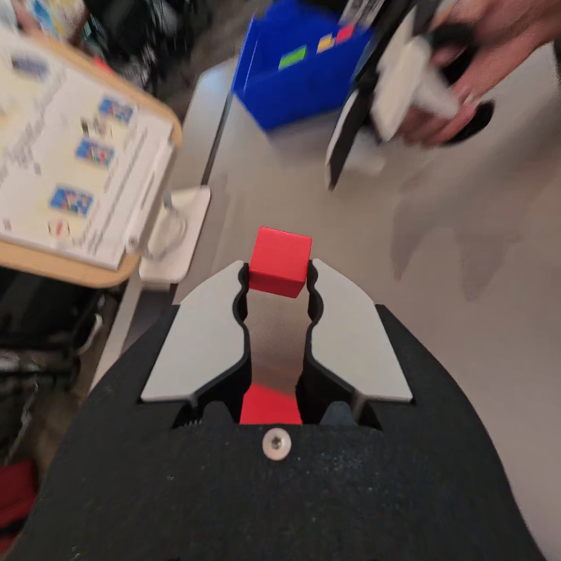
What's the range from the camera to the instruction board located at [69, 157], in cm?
34.9 centimeters
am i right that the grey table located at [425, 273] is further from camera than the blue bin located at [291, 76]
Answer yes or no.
No
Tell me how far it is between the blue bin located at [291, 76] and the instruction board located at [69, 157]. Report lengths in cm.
36.8 centimeters
